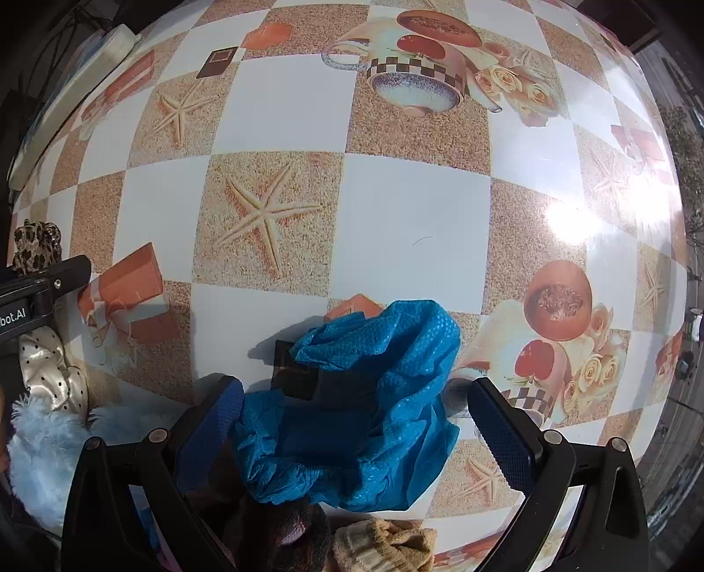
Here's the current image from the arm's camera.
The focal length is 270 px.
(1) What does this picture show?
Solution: It shows a gripper's two fingers on either side of a crumpled blue item on a patterned tabletop.
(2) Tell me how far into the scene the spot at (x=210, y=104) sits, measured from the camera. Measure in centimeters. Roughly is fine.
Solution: 10 centimeters
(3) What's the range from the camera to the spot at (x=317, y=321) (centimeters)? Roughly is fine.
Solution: 11 centimeters
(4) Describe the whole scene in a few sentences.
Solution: A wide-angle view looks down on a table surface with a checkered pattern of white and sandy squares, printed with starfish, cups and roses. Two dark gripper fingers reach in from the bottom, with a crumpled blue item between them. Fluffy pale blue material and several fabric items sit along the left and bottom edges.
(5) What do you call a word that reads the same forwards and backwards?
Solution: A palindrome
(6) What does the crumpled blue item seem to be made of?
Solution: It seems to be made of thin, textured plastic or a similar sheet material.
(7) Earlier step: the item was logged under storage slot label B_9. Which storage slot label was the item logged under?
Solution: B_9
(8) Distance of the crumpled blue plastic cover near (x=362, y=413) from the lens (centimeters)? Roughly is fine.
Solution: 10 centimeters
